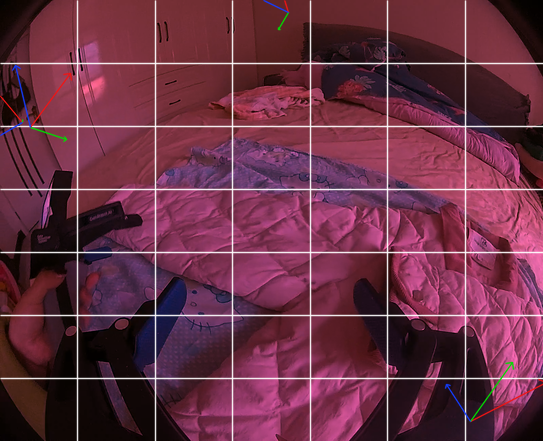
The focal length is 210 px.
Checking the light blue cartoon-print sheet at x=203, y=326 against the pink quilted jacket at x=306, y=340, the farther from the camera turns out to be the light blue cartoon-print sheet.
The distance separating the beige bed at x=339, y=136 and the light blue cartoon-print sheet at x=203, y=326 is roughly 23.8 inches.
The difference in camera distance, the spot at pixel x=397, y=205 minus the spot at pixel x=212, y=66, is -51.0 inches.
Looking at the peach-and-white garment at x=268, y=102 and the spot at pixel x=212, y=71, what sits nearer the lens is the peach-and-white garment at x=268, y=102.
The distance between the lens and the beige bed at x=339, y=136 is 22.7 inches.
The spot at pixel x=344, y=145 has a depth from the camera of 20.6 inches.
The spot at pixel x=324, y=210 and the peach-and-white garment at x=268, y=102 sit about 27.1 inches from each other.
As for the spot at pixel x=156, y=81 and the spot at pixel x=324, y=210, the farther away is the spot at pixel x=156, y=81.
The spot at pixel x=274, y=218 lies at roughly 11.2 inches from the camera.
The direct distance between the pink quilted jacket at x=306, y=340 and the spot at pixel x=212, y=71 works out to 90.5 inches.
